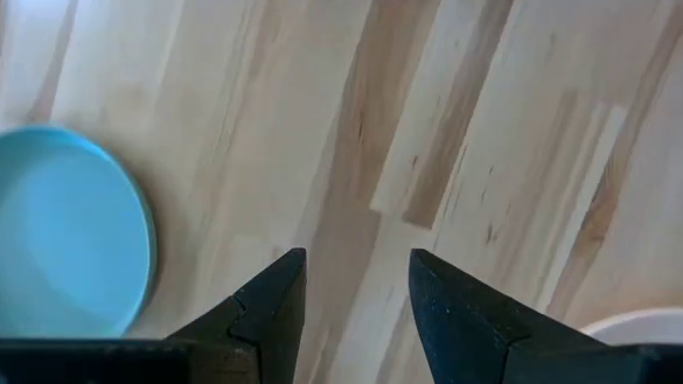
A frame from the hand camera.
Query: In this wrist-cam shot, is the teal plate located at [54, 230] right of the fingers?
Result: no
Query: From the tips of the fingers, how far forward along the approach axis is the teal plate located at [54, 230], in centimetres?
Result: About 18.4 cm.
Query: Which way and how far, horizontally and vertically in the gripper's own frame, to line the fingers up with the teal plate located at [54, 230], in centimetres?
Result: 23.6 cm left, 7.3 cm down.
